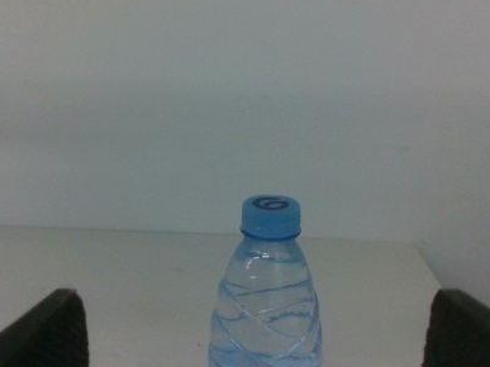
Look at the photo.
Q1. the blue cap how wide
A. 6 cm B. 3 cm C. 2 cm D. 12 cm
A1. B.

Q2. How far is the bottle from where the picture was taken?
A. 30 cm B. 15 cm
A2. A.

